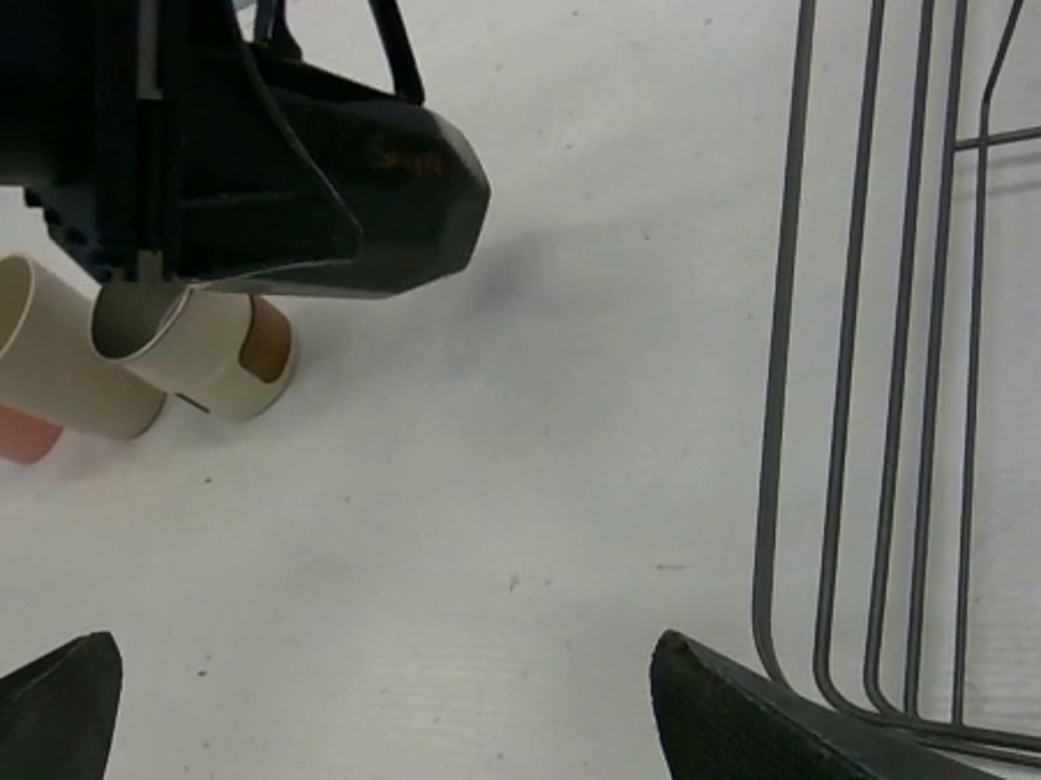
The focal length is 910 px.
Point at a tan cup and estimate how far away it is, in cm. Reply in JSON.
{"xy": [17, 347], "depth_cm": 45.2}
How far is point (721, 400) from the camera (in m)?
0.335
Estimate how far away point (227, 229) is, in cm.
25.4
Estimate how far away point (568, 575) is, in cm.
34.7
